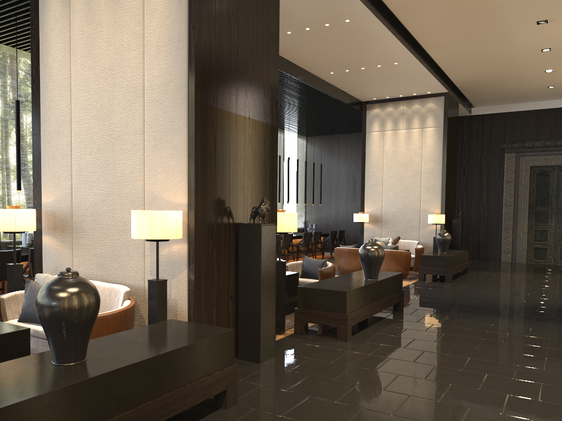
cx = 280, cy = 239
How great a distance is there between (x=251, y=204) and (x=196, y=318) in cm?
121

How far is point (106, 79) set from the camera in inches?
170

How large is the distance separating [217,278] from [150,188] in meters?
0.95

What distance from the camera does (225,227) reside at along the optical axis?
13.7 ft

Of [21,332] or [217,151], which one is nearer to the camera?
[21,332]

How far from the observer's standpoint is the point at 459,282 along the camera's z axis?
9.42 metres

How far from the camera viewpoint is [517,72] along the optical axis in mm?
10448

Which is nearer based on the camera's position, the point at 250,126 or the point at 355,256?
the point at 250,126

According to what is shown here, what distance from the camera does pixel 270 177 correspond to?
4.77m

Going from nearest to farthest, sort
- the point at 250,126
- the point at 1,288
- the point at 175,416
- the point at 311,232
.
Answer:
the point at 175,416 → the point at 250,126 → the point at 1,288 → the point at 311,232

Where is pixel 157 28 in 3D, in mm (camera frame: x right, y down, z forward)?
(-1008, -1728, 3974)

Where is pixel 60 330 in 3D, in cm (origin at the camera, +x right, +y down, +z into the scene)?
(-110, 46, 242)

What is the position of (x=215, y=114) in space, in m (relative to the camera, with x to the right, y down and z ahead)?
(-0.54, -1.03, 4.01)

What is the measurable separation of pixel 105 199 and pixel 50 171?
844 millimetres

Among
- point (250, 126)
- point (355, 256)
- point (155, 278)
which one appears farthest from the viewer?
point (355, 256)

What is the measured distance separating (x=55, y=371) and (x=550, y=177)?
1380 centimetres

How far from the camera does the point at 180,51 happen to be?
12.7 feet

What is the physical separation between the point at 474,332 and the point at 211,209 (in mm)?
3339

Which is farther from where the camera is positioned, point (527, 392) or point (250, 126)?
point (250, 126)

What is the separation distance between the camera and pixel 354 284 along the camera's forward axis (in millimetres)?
5422

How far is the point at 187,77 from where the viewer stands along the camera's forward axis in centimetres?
384

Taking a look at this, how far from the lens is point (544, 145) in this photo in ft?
42.4

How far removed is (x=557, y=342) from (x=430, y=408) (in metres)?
2.56
